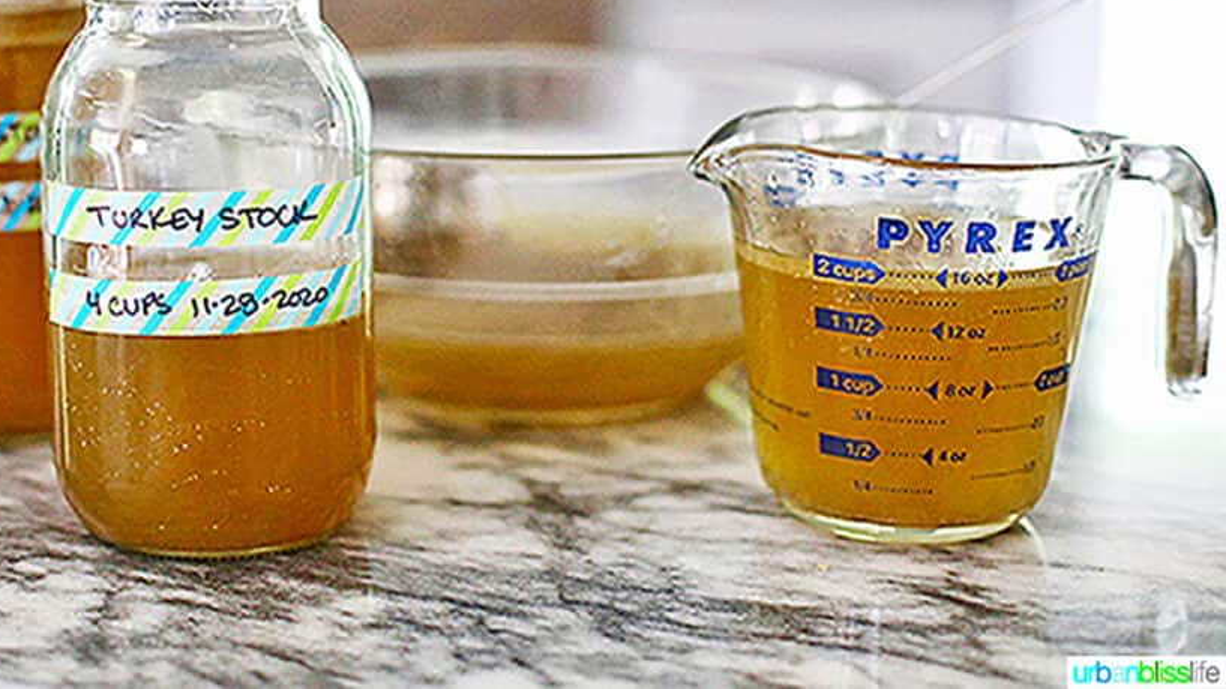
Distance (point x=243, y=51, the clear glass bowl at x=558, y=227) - 7 in.
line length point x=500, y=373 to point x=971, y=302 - 8 in.
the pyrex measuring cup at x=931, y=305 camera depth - 36 in.
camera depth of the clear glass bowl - 42 in.
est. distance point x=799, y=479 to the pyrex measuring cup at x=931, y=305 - 3 in.
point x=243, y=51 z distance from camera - 37 in.
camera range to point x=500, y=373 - 42 in.
